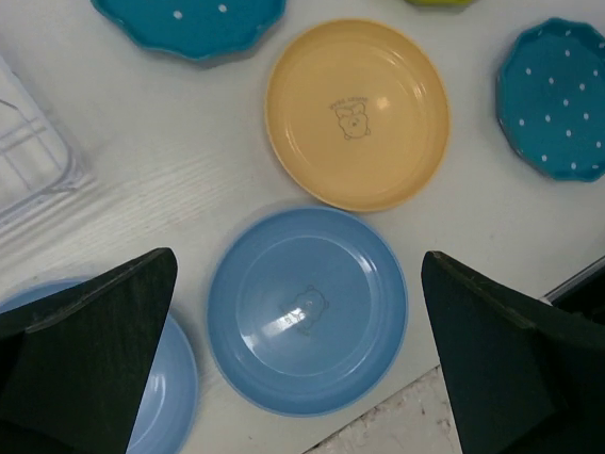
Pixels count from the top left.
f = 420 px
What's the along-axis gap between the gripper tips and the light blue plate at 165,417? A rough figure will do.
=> 1 cm
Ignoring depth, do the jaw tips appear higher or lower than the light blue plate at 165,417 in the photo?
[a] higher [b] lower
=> a
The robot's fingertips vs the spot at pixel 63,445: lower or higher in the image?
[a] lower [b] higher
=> b
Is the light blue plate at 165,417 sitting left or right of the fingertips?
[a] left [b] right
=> a
